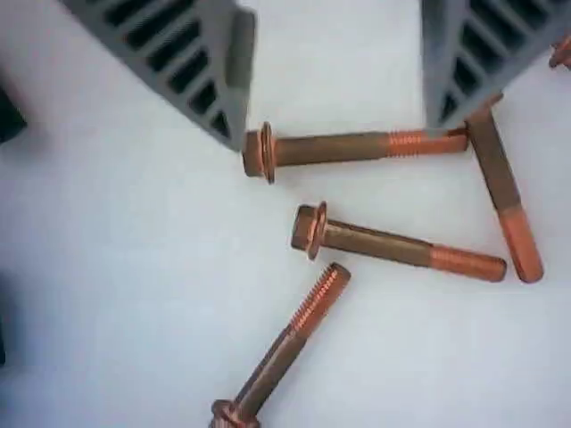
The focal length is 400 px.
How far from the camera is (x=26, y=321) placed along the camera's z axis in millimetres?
269

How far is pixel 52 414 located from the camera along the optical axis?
26.0 cm

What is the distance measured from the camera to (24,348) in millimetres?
266

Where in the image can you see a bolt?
(357, 146)

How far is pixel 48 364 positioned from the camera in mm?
265

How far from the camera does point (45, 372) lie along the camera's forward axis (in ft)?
0.87

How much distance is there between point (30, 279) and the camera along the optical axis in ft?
0.90

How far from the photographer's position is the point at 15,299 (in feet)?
0.89
